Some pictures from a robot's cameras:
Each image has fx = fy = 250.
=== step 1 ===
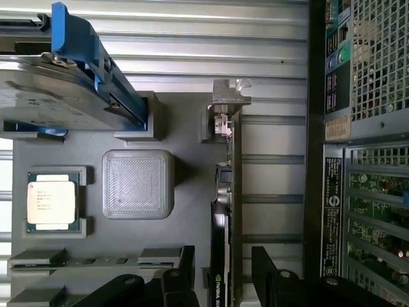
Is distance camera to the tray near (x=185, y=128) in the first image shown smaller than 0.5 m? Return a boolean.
true
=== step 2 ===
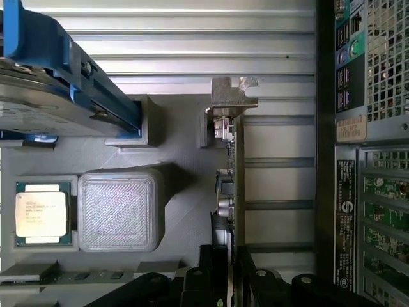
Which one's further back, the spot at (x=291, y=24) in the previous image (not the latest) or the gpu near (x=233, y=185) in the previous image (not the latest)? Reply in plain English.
I'd go with the spot at (x=291, y=24) in the previous image (not the latest).
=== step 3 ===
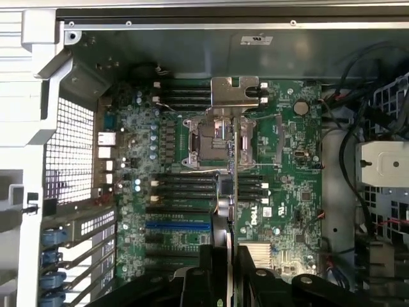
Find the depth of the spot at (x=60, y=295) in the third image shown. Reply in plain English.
About 0.233 m from the camera.
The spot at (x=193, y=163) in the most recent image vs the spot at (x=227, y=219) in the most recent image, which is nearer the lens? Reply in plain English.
The spot at (x=227, y=219) in the most recent image is closer.
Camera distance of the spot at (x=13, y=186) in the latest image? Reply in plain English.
Approximately 0.341 m.
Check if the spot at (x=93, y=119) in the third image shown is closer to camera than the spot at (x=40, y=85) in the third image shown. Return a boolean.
false
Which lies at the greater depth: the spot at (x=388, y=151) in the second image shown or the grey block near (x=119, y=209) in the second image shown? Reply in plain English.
I'd go with the spot at (x=388, y=151) in the second image shown.
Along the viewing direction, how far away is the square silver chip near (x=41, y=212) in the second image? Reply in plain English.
Its depth is about 0.202 m.
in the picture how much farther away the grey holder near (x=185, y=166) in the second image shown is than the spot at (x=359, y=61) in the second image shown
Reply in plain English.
The grey holder near (x=185, y=166) in the second image shown is farther by 0.043 m.
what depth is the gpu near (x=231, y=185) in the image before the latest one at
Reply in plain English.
Its depth is about 0.133 m.
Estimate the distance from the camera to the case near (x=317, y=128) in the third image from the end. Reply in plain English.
About 0.233 m from the camera.
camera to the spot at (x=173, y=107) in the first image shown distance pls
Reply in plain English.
Depth: 0.241 m.
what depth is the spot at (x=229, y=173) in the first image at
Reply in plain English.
Approximately 0.168 m.
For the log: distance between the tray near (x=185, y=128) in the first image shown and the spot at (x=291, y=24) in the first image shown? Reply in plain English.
The distance is about 0.149 m.
